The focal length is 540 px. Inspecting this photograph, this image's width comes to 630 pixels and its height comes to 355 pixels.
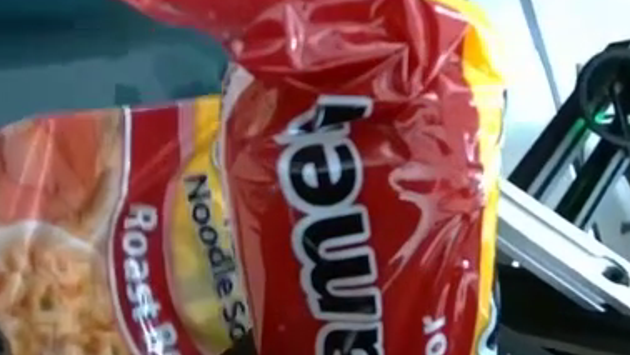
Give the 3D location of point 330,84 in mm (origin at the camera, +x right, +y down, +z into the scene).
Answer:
(2, -10, 62)

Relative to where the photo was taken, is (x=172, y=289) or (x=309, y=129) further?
(x=172, y=289)

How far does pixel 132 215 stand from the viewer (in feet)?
0.495

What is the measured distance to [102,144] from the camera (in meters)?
0.151

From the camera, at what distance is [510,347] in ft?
0.261

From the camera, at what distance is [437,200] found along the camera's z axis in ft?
0.202

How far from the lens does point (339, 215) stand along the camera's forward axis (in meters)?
0.061

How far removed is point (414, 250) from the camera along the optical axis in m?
0.062

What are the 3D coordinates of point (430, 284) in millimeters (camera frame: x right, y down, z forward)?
(14, 13, 62)

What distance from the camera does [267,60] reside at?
0.063m

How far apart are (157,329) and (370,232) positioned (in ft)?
0.339

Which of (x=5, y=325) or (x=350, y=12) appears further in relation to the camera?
(x=5, y=325)

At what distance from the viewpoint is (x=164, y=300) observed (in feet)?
0.485

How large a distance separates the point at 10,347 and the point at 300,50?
0.387ft

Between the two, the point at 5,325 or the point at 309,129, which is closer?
the point at 309,129

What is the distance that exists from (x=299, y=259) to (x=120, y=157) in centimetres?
10.6

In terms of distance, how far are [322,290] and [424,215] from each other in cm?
1.5

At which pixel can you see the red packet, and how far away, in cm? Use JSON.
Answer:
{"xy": [355, 239], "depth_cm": 6.1}
